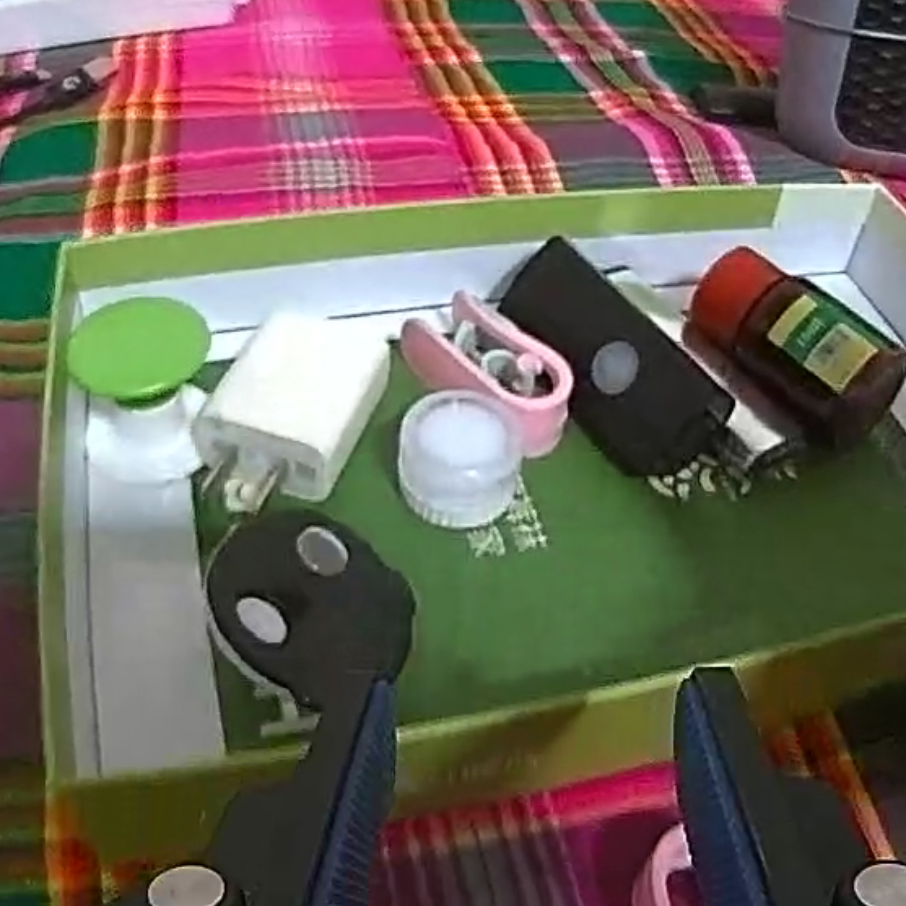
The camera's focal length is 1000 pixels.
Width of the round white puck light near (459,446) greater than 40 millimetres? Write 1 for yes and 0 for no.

0

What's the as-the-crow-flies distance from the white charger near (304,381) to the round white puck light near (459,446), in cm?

3.8 centimetres.

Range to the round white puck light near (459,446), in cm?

21.5 centimetres.

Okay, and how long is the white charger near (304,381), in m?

0.051 metres.

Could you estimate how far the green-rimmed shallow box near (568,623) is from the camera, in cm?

20.7 centimetres.

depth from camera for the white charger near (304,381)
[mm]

220 millimetres.

